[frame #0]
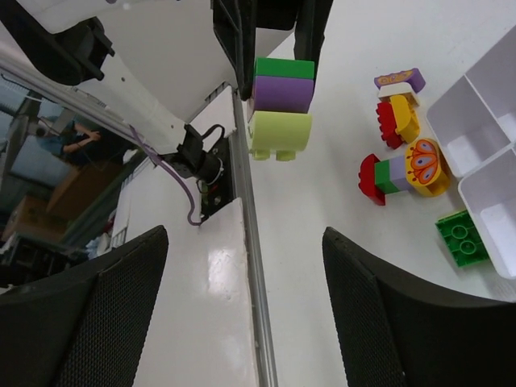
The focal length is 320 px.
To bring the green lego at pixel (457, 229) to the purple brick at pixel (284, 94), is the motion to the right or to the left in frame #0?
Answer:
left
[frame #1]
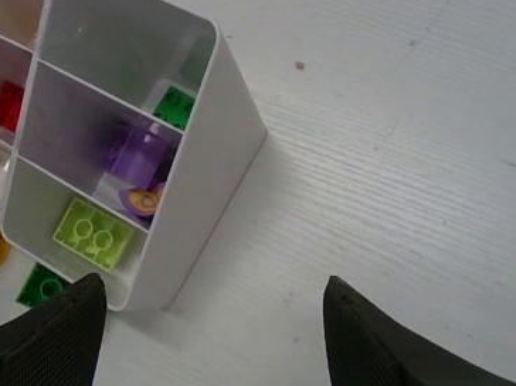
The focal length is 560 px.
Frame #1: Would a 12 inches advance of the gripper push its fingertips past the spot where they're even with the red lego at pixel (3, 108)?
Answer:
Yes
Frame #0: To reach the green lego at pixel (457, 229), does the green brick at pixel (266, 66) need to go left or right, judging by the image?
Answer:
right
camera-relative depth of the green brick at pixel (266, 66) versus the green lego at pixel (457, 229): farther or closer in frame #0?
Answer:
closer
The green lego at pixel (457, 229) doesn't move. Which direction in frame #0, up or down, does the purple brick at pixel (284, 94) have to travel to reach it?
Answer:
down
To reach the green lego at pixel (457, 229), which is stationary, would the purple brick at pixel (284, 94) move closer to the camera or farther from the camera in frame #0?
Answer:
farther
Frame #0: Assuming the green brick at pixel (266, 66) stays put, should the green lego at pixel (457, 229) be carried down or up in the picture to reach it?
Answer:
up
